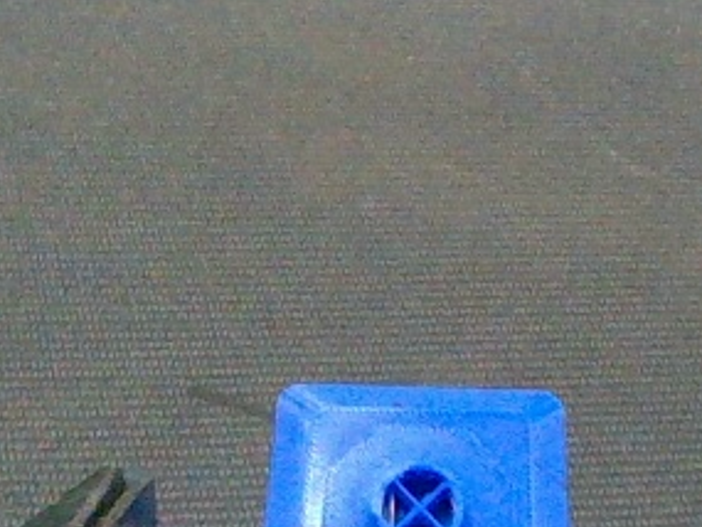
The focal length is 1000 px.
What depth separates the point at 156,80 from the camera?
0.28 metres

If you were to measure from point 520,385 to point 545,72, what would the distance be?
10.1 centimetres

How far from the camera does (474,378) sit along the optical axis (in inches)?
8.87

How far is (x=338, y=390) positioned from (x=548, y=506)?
36 millimetres

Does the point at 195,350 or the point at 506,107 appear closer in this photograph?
the point at 195,350

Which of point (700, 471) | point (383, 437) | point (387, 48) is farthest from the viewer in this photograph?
point (387, 48)

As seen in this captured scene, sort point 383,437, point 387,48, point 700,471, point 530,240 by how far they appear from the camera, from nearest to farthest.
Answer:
1. point 383,437
2. point 700,471
3. point 530,240
4. point 387,48

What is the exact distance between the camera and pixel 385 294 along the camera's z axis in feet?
0.78

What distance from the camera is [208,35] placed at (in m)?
0.29

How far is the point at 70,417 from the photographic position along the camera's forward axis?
0.733ft

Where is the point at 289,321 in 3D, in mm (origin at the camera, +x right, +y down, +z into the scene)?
(-14, 14, 235)

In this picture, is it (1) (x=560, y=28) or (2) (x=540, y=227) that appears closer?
(2) (x=540, y=227)

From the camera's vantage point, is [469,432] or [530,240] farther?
[530,240]

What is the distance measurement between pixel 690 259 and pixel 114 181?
14.6cm

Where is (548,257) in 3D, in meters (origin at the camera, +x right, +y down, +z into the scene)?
(0.049, -0.001, 0.243)

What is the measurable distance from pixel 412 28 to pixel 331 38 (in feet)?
0.08

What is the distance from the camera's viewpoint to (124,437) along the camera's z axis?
0.22 metres

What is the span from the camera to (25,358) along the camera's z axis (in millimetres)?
231

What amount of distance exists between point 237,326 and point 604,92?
12.3 cm

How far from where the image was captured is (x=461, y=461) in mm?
141

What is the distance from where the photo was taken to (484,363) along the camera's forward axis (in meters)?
0.23

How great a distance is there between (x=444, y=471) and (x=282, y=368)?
0.308 ft

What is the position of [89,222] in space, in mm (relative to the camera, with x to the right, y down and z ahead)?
(-63, -10, 251)
